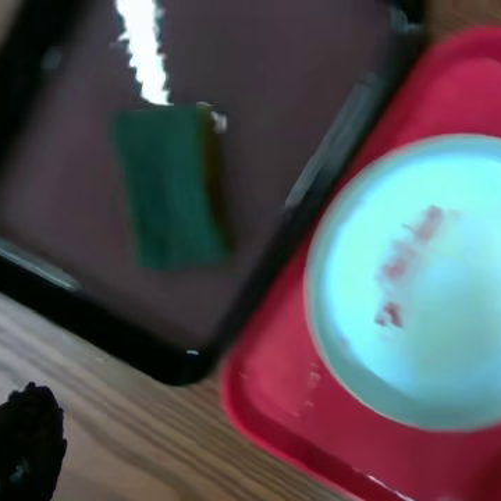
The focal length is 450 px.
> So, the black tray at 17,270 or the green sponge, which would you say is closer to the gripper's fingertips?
green sponge
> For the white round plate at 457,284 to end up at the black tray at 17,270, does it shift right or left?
left
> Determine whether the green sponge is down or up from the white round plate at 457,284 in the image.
up
